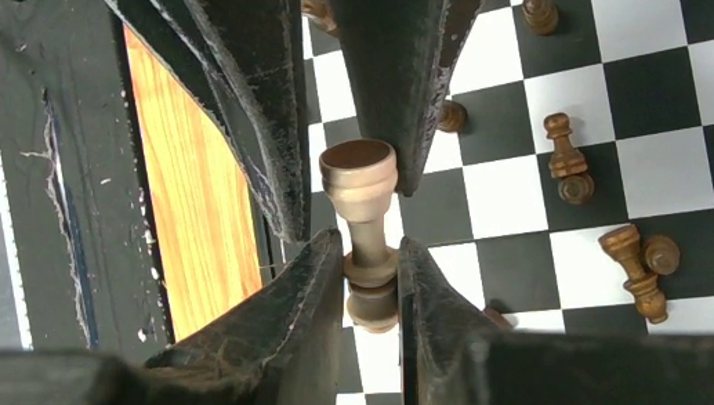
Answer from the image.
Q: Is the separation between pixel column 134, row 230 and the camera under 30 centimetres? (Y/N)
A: N
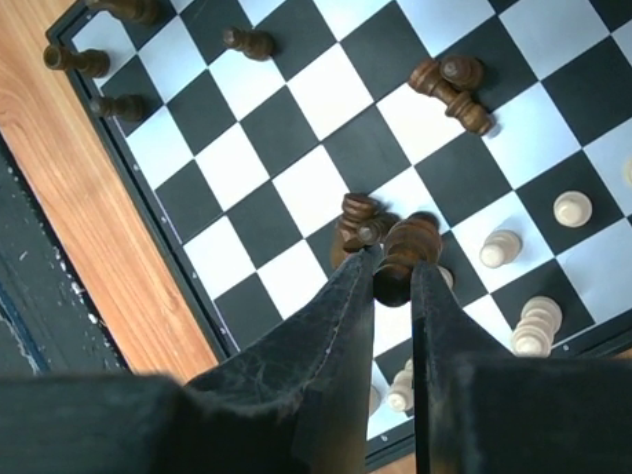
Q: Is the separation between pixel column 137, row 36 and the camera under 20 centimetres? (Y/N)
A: N
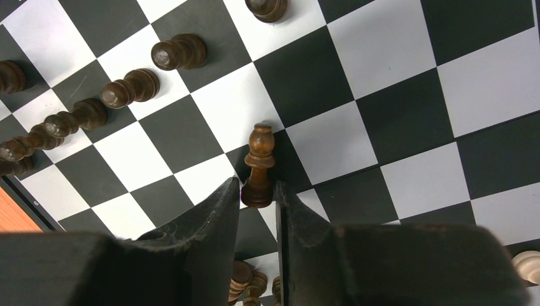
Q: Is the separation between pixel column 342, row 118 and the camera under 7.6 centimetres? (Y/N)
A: N
